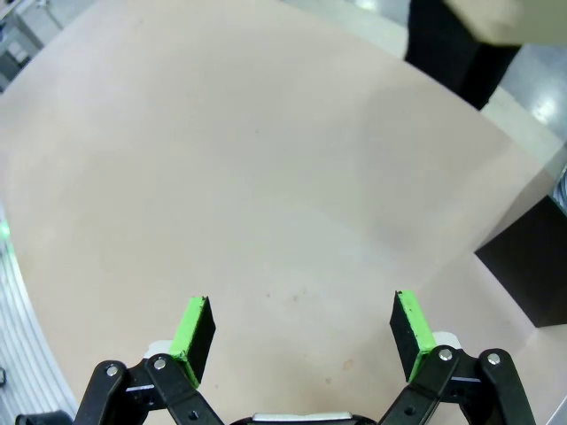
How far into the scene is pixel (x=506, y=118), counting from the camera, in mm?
1218 mm
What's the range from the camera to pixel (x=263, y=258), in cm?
31.3 cm
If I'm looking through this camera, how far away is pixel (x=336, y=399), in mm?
257 mm
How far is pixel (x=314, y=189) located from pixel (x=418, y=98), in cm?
17.1 cm
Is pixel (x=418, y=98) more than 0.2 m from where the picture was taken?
yep
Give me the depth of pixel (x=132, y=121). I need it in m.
0.414 m
